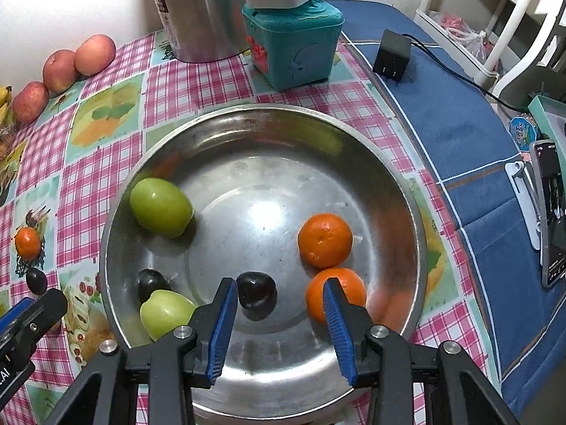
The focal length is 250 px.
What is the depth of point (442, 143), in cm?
21.7
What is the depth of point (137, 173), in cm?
17.5
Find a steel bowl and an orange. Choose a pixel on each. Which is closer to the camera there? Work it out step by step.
Steel bowl: at (255, 170), depth ~ 20.8 cm
Orange: at (325, 236), depth ~ 15.6 cm
Compare the depths: 15.6 < 20.8
Answer: orange
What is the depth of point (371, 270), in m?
0.18
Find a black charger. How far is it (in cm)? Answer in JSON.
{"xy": [394, 53], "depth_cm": 21.4}
